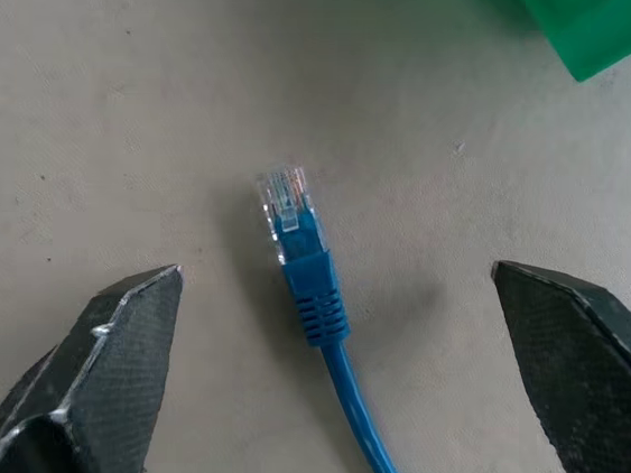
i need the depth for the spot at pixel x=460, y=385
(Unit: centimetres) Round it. ~11 centimetres
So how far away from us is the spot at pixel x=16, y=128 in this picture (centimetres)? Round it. ~10 centimetres
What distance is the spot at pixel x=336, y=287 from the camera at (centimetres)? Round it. ~10 centimetres
